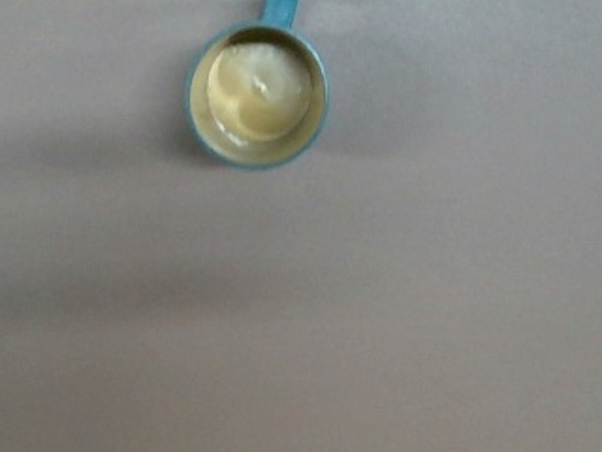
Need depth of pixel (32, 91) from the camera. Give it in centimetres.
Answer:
50.1 centimetres
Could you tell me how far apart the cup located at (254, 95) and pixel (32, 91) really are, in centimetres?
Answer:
15.5 centimetres
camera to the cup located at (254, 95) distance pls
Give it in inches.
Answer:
19.6 inches
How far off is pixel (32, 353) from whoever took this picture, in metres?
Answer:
0.548 metres
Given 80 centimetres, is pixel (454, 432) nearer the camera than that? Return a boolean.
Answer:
true
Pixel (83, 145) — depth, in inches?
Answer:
20.1 inches
